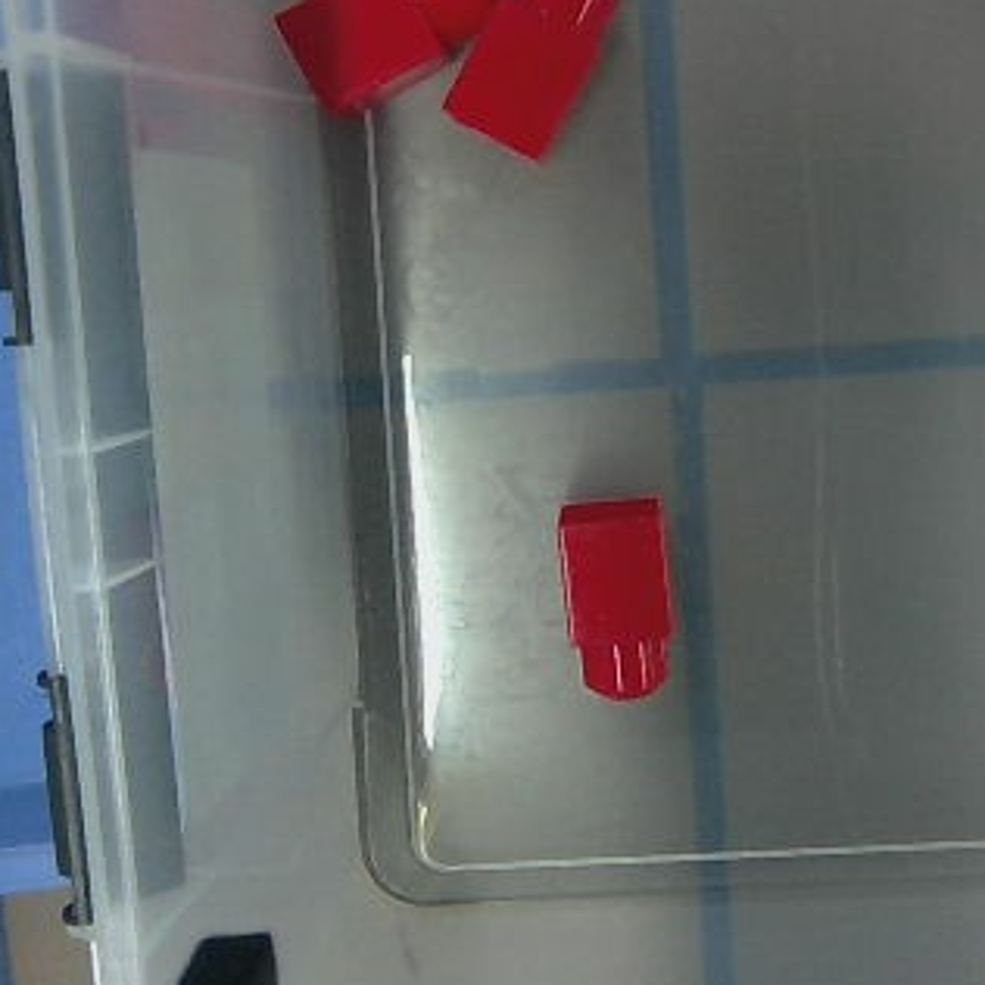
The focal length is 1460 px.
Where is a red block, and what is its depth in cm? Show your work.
Location: (522, 76)
Opposite edges: (490, 22), (588, 76)
Apparent size = √((588 − 490)² + (76 − 22)²) = 112 px
Real size ≈ 3.1 cm
Distance = focal length × real size ÷ apparent size = 1460 × 3.1 ÷ 112 = 40.4 cm
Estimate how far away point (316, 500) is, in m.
0.417
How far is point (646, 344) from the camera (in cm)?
44.2
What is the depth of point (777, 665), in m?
0.459
